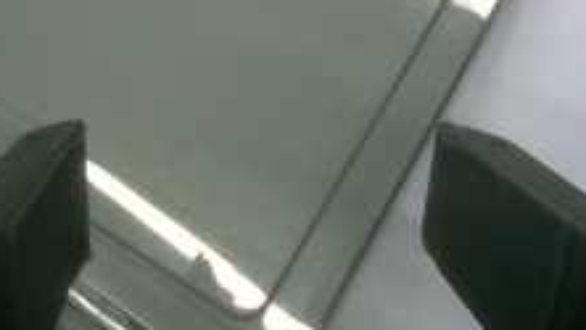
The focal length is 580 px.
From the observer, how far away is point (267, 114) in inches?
6.23

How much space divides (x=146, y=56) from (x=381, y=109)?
72 mm

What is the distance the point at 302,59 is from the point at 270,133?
23 millimetres

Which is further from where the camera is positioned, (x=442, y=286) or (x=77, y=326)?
(x=442, y=286)

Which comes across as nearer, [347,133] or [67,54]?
[347,133]

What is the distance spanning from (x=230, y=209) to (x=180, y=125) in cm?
2.9

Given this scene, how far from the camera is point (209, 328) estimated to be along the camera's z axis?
146 mm

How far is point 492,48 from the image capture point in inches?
6.00

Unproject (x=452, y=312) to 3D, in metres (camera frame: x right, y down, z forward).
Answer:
(0.035, 0.033, 0.138)

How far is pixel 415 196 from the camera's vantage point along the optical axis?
0.481 ft

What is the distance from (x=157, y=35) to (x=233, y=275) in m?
0.077

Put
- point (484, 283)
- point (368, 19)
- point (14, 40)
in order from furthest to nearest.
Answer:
point (14, 40) → point (368, 19) → point (484, 283)

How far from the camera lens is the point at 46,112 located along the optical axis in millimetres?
171

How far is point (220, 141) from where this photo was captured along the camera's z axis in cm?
15.9

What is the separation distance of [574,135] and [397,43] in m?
0.047

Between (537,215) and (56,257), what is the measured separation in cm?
6.3

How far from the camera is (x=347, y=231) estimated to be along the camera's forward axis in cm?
14.7

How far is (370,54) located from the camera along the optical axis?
0.518 ft

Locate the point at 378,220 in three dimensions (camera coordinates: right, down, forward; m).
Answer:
(0.020, 0.013, 0.146)

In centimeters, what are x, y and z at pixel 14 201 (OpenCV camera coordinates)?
(-3.4, 0.5, 6.7)

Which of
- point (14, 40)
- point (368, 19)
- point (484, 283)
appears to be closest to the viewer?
point (484, 283)

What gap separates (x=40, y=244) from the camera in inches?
2.82

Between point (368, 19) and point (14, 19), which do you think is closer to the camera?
point (368, 19)
